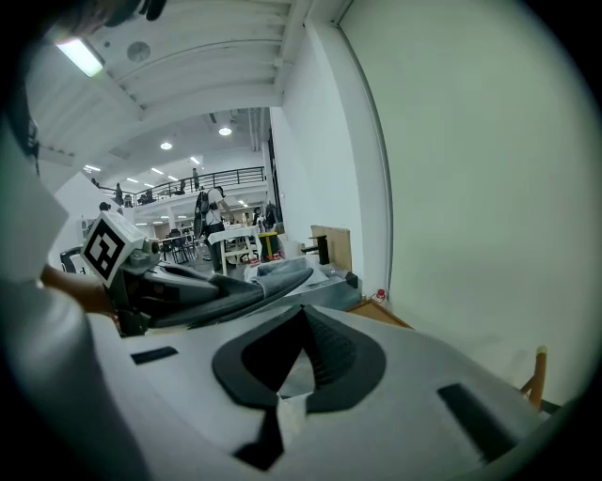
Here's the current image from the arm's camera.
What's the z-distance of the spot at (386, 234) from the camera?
612 millimeters.
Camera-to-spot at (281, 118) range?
1678 millimeters.
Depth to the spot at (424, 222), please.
443 millimeters.
